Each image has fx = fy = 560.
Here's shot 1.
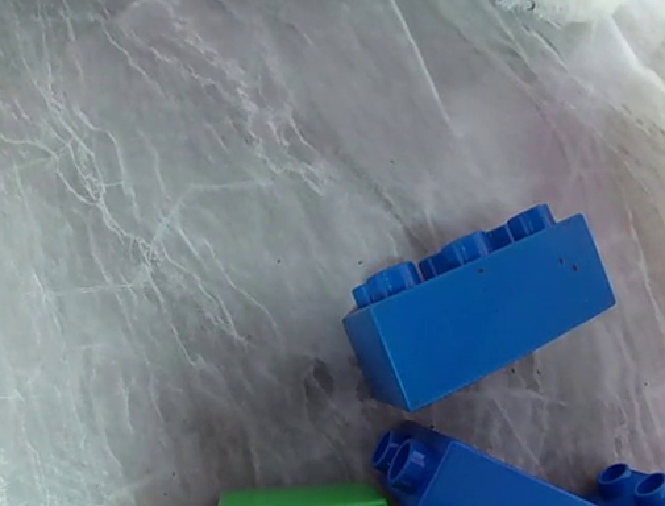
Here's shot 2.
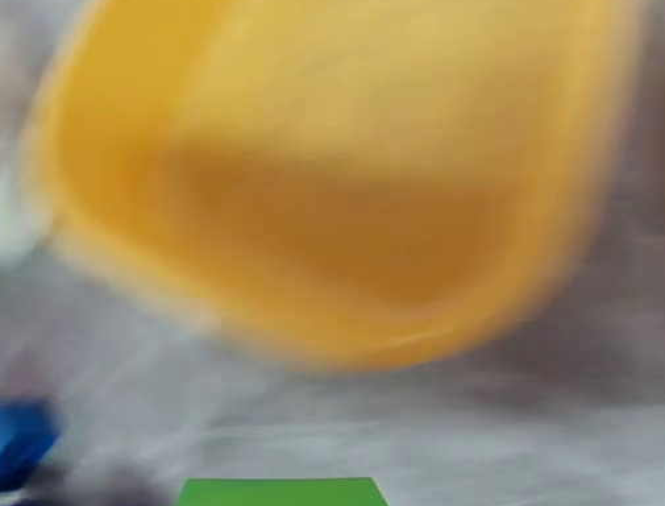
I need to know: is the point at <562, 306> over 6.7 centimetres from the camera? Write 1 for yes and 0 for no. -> 1
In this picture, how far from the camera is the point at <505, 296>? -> around 10.9 centimetres
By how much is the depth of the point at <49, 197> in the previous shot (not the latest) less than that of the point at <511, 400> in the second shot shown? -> 4.7 centimetres
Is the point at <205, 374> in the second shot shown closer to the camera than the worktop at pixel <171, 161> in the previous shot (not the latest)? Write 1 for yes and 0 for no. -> 0
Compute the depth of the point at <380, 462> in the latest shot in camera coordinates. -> around 17.2 centimetres
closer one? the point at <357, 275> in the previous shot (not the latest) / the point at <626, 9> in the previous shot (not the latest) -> the point at <357, 275> in the previous shot (not the latest)
